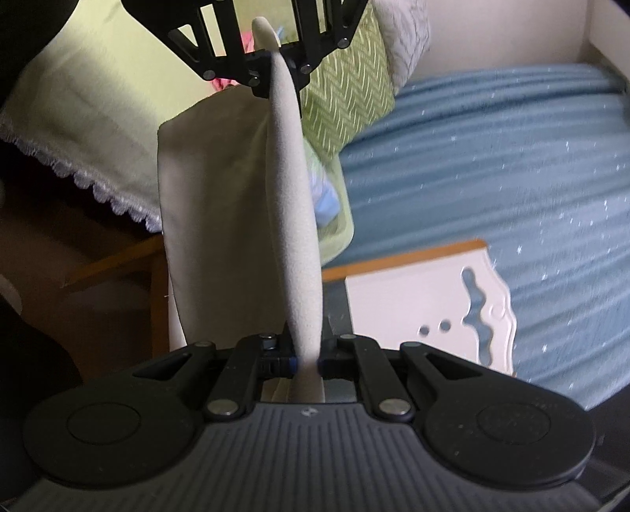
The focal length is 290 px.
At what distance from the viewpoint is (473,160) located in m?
1.027

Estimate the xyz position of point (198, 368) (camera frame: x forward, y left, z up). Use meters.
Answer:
(0.073, 0.031, -0.030)

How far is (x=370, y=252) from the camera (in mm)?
1049

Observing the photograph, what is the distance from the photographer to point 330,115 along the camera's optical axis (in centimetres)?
73.2

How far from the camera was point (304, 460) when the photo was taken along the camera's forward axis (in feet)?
0.144

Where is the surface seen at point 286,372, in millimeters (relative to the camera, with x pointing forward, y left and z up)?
(92, 8, -37)

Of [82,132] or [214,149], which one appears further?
[82,132]

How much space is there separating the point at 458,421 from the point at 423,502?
23 millimetres

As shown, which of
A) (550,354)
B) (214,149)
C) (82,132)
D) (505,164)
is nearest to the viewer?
(214,149)

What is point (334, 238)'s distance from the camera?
2.939 feet

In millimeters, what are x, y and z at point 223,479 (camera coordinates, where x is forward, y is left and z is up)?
(38, 15, -37)

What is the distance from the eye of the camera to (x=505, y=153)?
39.02 inches

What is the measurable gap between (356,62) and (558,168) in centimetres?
96.4

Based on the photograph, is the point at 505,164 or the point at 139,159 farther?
the point at 505,164

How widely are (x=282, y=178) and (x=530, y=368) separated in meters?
1.020

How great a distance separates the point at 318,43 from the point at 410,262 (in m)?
0.612

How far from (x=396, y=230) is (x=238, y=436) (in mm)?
1054

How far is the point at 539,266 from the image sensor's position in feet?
2.628

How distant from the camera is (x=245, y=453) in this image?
0.045m

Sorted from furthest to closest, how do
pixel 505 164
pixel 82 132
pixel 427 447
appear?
pixel 505 164 > pixel 82 132 > pixel 427 447

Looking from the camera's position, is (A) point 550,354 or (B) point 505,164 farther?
(B) point 505,164

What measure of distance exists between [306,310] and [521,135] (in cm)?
141.5

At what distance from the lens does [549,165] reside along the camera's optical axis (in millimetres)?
897
